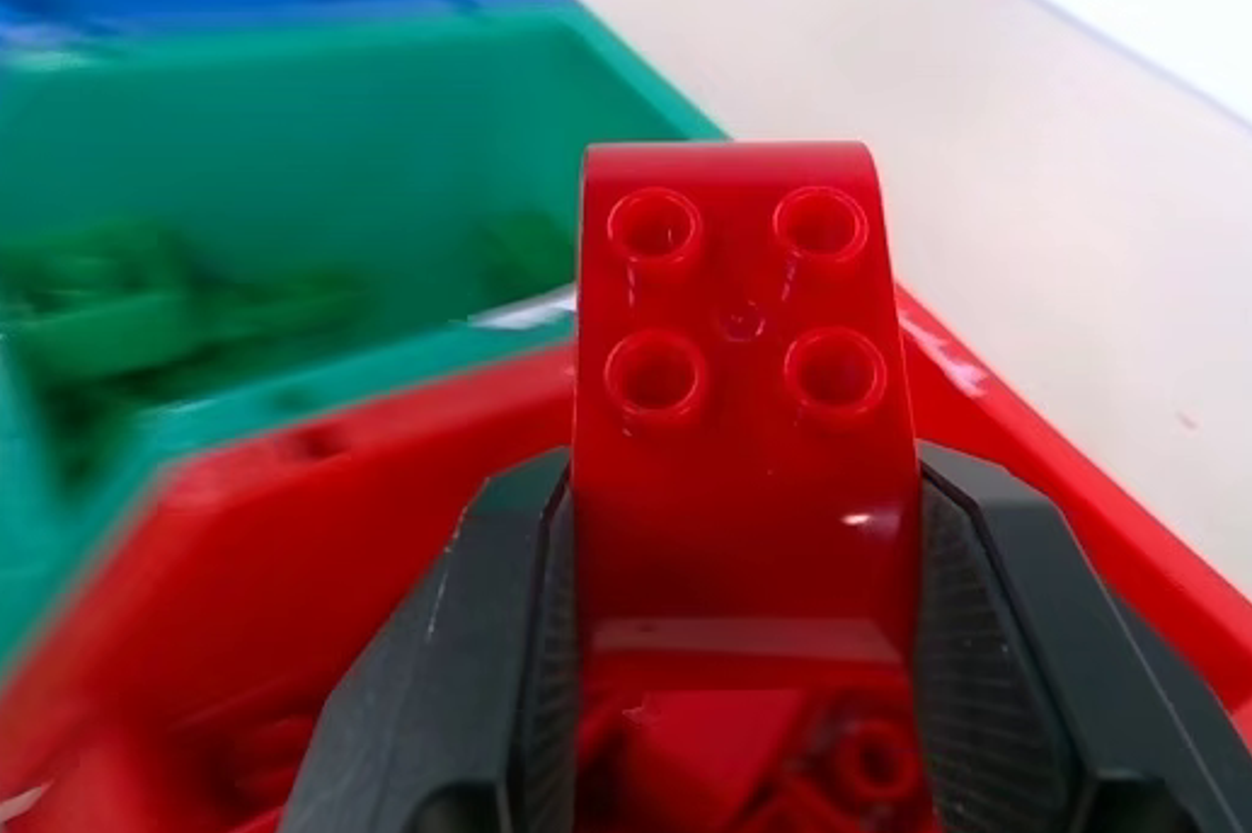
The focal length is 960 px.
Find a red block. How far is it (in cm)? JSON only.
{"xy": [744, 483], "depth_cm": 8.3}
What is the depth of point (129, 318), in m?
0.21
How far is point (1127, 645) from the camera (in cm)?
6.3
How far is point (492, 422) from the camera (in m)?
0.15
